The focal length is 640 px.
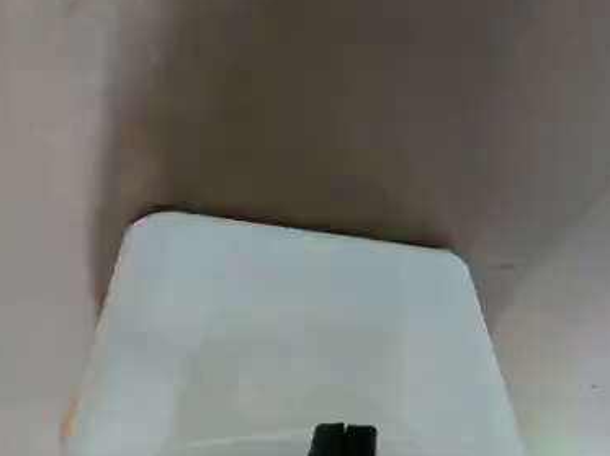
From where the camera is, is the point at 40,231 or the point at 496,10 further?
the point at 40,231

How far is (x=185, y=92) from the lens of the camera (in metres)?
0.193

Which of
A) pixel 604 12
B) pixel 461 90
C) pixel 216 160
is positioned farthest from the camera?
pixel 216 160

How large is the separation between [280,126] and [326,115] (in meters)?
0.015

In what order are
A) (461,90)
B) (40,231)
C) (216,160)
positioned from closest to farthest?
(461,90) → (216,160) → (40,231)

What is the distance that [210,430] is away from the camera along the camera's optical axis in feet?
0.566

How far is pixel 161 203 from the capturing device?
230 mm

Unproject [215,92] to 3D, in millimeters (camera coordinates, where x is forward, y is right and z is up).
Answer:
(193, -26, 40)

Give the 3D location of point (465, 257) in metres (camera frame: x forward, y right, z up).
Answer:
(0.256, 0.066, -0.012)

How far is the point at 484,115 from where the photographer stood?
0.199 metres

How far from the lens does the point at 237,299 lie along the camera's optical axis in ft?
0.676

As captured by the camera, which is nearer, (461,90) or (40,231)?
(461,90)

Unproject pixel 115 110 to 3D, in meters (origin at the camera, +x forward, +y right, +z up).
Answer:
(0.199, -0.056, 0.035)

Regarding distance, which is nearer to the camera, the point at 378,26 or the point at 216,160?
the point at 378,26

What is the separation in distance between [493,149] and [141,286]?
0.123 metres

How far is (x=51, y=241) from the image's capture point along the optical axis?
24.5 cm

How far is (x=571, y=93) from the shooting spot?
7.57 inches

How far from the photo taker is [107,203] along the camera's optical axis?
0.230 m

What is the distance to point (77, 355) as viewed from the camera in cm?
30.8

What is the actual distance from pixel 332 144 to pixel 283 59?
36 mm

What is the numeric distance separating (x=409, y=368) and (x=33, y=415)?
0.788ft

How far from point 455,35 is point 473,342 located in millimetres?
105

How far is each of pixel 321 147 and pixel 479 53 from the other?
0.060 meters
